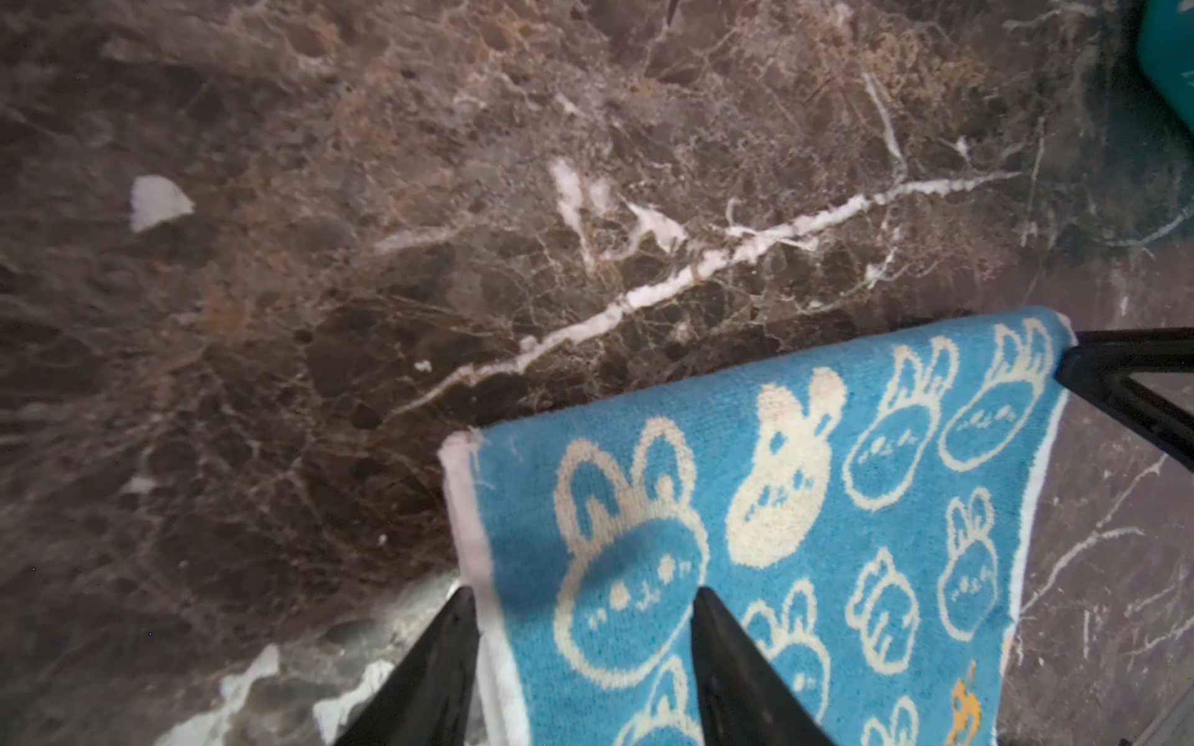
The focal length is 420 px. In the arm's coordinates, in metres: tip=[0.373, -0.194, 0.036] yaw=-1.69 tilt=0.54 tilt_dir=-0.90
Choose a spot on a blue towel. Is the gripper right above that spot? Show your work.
Blue towel: pixel (823, 483)
Where the gripper would land: (562, 591)
Gap right in the image ≈ 0.103 m
Gap up in the image ≈ 0.008 m
Image right, in the arm's axes = (cos(yaw), sin(yaw)) = (cos(-1.69), sin(-1.69)) = (-0.119, -0.993)
Image up, in the arm's axes = (-sin(yaw), cos(yaw)) = (0.993, -0.119)
Move = gap right × image right + gap up × image up = 0.103 × (-0.119, -0.993) + 0.008 × (0.993, -0.119) = (-0.004, -0.103) m
New position = tip + move = (0.373, -0.194) + (-0.004, -0.103) = (0.369, -0.297) m
Distance to move = √((-0.004)² + (-0.103)²) = 0.103 m
Lined up (within 0.02 m)? 0.103 ≥ 0.02, so no
